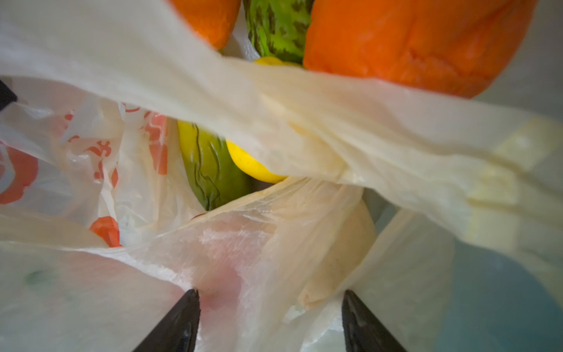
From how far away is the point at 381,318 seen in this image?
0.386 ft

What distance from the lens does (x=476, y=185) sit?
1.98 inches

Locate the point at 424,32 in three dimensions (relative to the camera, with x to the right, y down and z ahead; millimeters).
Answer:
(39, -37, 51)

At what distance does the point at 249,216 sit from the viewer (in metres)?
0.105

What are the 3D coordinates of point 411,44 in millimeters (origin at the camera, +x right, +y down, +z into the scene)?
(37, -35, 52)

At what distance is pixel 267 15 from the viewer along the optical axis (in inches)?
3.54

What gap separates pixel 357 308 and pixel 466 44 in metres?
0.089

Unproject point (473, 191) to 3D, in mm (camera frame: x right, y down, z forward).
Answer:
(51, 1, 51)

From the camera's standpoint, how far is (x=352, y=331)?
0.081 meters

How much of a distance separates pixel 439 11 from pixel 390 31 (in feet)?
0.036

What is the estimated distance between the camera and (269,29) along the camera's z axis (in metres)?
0.092

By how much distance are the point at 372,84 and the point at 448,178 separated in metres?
0.031

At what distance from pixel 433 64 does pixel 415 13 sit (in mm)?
13

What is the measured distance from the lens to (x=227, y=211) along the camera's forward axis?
0.341 ft

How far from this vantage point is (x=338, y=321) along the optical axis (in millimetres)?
106

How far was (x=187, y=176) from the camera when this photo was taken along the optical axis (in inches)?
5.11
